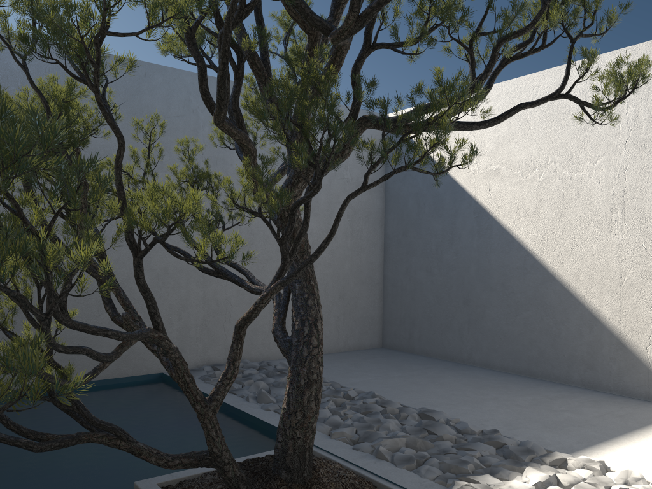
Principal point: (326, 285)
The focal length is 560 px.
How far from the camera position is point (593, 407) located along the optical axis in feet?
13.5

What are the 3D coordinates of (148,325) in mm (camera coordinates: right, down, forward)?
(-1587, 361, 5041)

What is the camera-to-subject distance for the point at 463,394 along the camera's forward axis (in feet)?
14.7

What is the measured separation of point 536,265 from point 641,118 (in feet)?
4.73

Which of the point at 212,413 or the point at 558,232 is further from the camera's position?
the point at 558,232

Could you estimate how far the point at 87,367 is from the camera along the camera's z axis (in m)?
4.74

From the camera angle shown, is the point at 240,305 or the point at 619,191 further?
the point at 240,305

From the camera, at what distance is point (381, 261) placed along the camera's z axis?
21.9ft

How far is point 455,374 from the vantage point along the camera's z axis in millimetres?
5256

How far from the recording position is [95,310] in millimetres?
4759

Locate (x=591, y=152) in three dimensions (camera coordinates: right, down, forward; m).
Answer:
(2.20, -1.10, 4.66)

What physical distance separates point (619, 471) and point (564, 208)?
105 inches

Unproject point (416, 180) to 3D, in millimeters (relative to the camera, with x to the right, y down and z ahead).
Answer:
(1000, -1164, 6252)

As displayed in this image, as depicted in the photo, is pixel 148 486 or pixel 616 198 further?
pixel 616 198

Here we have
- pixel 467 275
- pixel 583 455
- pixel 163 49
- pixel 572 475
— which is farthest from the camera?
pixel 467 275

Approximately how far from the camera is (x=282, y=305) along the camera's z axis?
8.39ft

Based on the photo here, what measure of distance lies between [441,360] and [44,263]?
526 cm

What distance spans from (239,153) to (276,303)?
29.8 inches

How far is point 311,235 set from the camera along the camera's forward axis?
6052 millimetres

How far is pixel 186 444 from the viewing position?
11.0 ft

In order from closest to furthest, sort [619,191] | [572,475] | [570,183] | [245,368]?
[572,475], [619,191], [570,183], [245,368]

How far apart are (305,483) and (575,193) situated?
360cm

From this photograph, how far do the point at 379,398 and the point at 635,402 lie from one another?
1.97 meters
